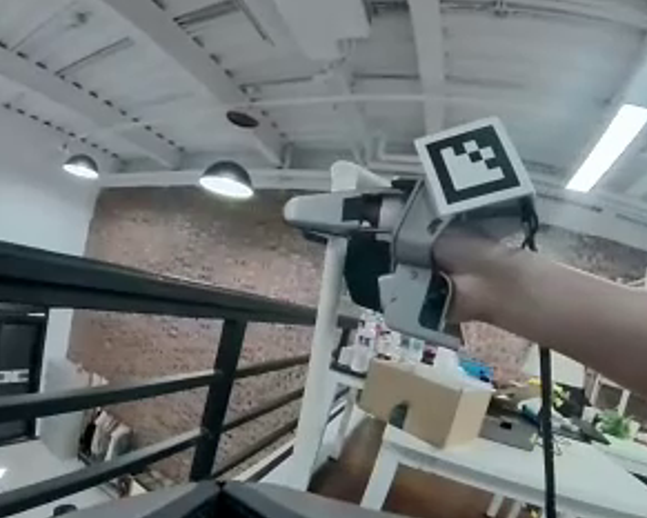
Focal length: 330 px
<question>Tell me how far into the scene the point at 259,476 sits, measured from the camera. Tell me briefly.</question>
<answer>The camera is 1.3m from the point at 259,476.</answer>
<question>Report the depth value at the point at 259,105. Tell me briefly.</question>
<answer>About 2.9m.</answer>
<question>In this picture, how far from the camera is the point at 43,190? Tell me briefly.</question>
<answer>That's 4.3m.</answer>
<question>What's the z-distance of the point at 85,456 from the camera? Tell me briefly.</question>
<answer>The depth is 4.1m.</answer>
